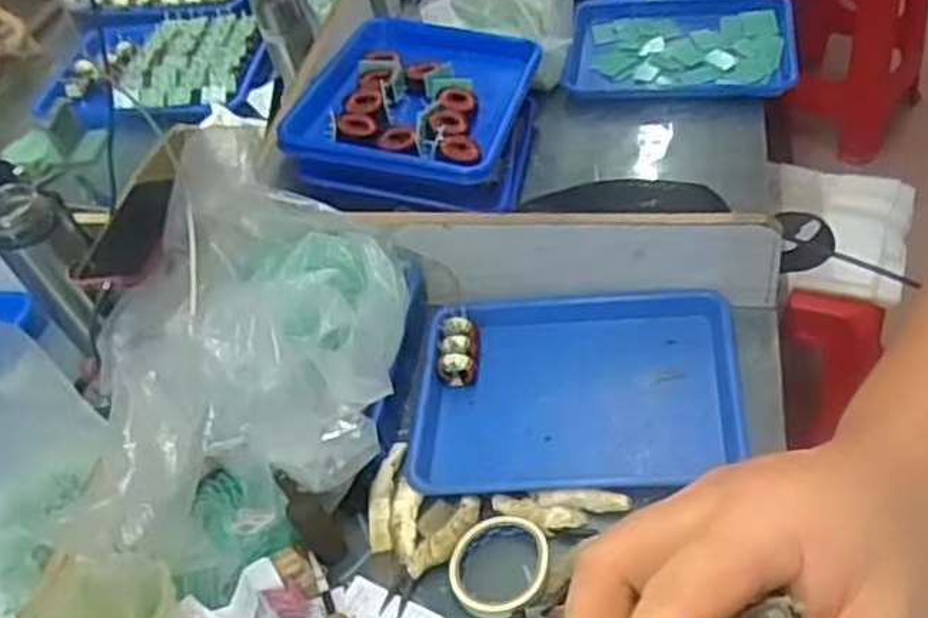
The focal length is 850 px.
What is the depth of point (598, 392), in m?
0.868
